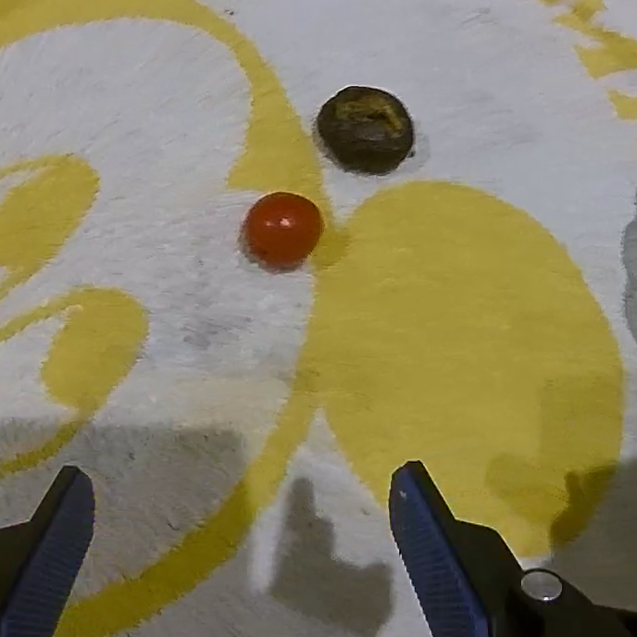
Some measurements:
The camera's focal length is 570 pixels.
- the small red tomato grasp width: 1.0 in
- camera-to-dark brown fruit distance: 8.4 in
